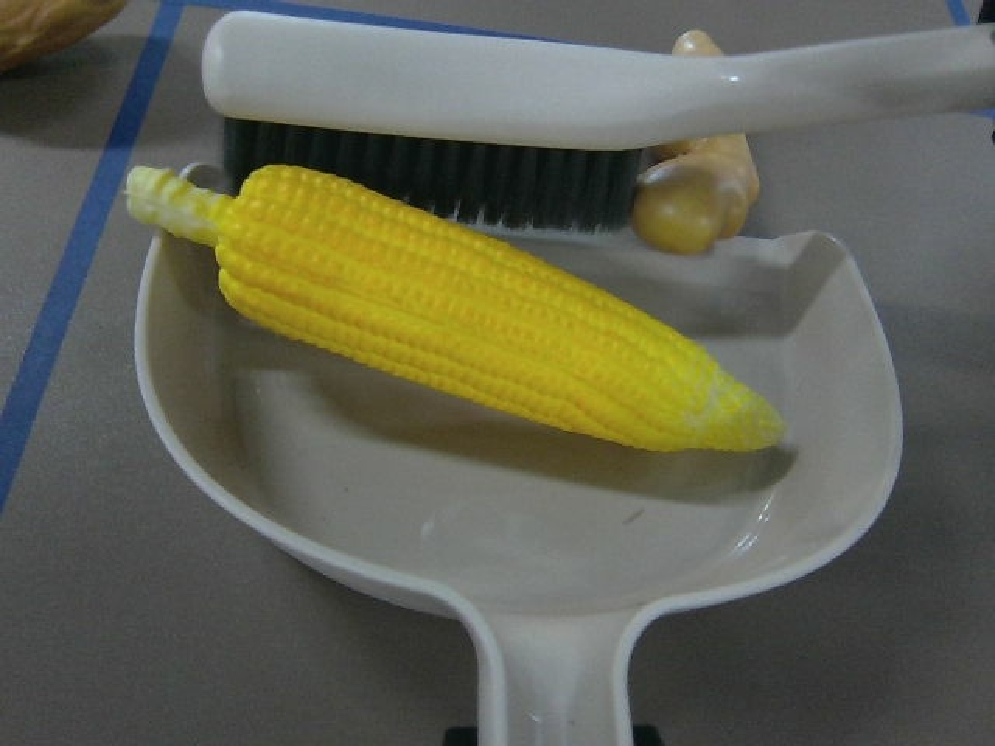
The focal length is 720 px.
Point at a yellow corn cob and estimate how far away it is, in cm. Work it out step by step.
Location: (333, 264)
Edges: (127, 183), (777, 440)
Apparent size = √((777 - 127)² + (440 - 183)²) = 699 px
True size ≈ 21.1 cm
Depth = focal length × true size / apparent size = 720 × 21.1 / 699 = 21.7 cm
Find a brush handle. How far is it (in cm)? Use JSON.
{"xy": [274, 69], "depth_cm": 18.8}
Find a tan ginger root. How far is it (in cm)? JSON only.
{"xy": [695, 198], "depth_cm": 26.3}
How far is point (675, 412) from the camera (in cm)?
21.5
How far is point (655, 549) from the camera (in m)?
0.227
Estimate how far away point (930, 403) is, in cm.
27.1
